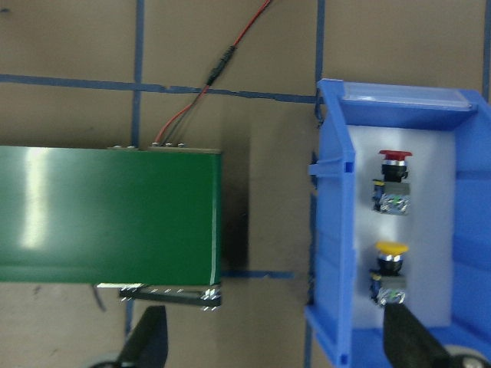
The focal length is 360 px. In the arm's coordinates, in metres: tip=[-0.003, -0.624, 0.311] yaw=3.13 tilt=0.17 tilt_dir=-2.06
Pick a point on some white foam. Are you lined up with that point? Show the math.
White foam: at (426, 229)
Where the gripper would land: (239, 236)
Offset right in the image ≈ 0.242 m
Offset up in the image ≈ 0.006 m
Image right, in the arm's axes = (cos(yaw), sin(yaw)) = (cos(3.13), sin(3.13)) = (-1.000, 0.012)
Image up, in the arm's axes = (-sin(yaw), cos(yaw)) = (-0.012, -1.000)
Move = offset right · image right + offset up · image up = 0.242 · (-1.000, 0.012) + 0.006 · (-0.012, -1.000) = (-0.242, -0.003) m
Goal = tip + move = (-0.003, -0.624) + (-0.242, -0.003) = (-0.245, -0.627) m
Distance to move = √((-0.242)² + (-0.003)²) = 0.242 m
Lined up (within 0.02 m)? 0.242 ≥ 0.02, so no
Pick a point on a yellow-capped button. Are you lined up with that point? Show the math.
Yellow-capped button: at (393, 248)
Where the gripper would land: (239, 236)
Offset right in the image ≈ 0.180 m
Offset up in the image ≈ -0.013 m
Image right, in the arm's axes = (cos(yaw), sin(yaw)) = (cos(3.13), sin(3.13)) = (-1.000, 0.012)
Image up, in the arm's axes = (-sin(yaw), cos(yaw)) = (-0.012, -1.000)
Move = offset right · image right + offset up · image up = 0.180 · (-1.000, 0.012) + (-0.013) · (-0.012, -1.000) = (-0.180, 0.015) m
Goal = tip + move = (-0.003, -0.624) + (-0.180, 0.015) = (-0.183, -0.609) m
Distance to move = √((-0.180)² + 0.015²) = 0.181 m
Lined up (within 0.02 m)? 0.181 ≥ 0.02, so no
